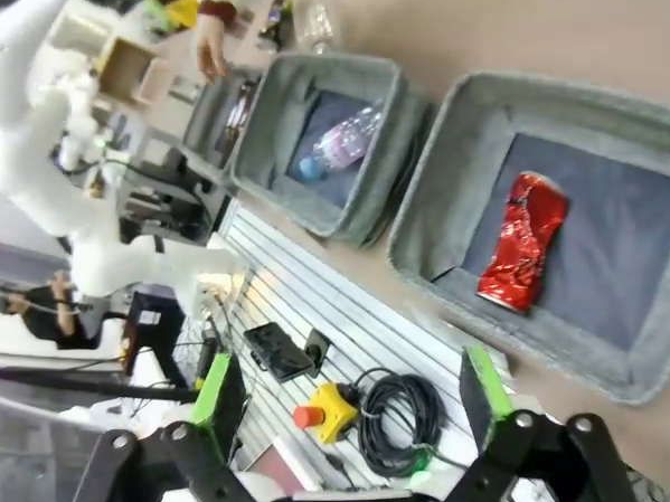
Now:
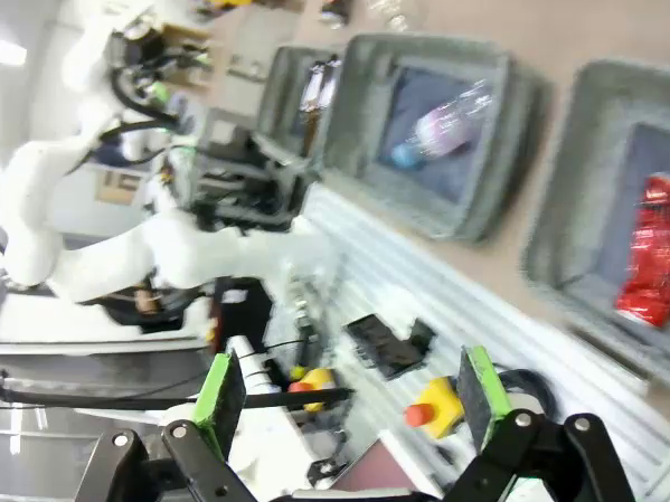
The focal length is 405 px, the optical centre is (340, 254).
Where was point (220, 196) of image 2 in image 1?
[146, 216]
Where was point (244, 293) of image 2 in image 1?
[158, 315]
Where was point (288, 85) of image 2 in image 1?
[218, 103]
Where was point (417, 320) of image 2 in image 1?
[314, 330]
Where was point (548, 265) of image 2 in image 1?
[418, 257]
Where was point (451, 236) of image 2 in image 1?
[334, 233]
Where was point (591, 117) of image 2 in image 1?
[469, 129]
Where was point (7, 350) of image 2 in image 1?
out of view
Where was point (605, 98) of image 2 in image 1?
[485, 113]
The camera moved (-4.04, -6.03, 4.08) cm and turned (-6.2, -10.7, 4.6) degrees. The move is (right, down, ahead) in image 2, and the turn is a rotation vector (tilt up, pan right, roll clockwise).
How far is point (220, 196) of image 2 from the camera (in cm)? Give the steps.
Match in image 1: (146, 216)
Lens distortion: too large to triangulate
Estimated depth ≈ 246.4 cm
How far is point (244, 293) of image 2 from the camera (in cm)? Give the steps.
Match in image 1: (158, 315)
Lens distortion: too large to triangulate
Estimated depth ≈ 223.1 cm
